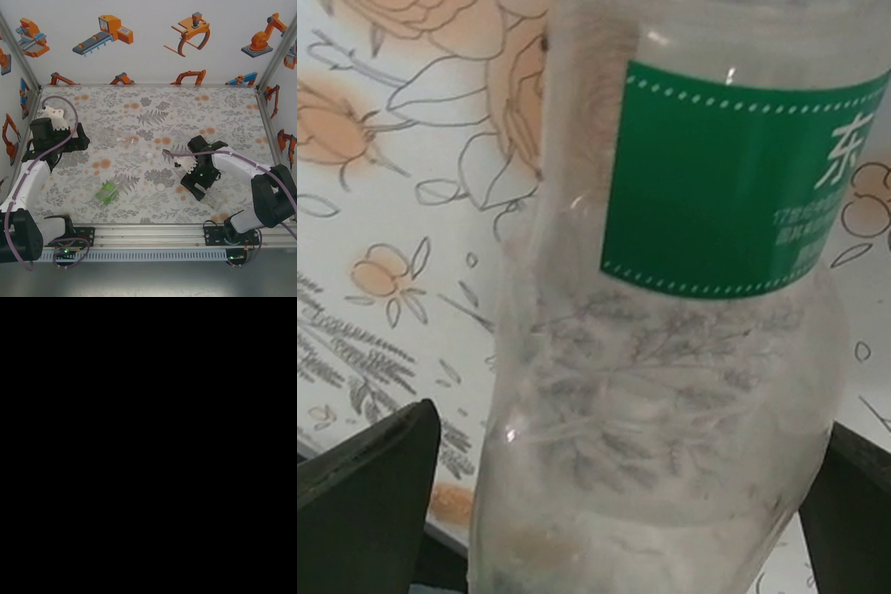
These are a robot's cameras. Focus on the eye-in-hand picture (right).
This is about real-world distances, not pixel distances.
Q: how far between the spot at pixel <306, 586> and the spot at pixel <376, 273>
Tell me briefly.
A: Close to 8.3 centimetres.
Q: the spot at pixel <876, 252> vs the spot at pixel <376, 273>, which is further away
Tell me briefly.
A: The farther one is the spot at pixel <376, 273>.
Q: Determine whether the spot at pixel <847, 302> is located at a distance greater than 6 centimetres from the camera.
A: yes
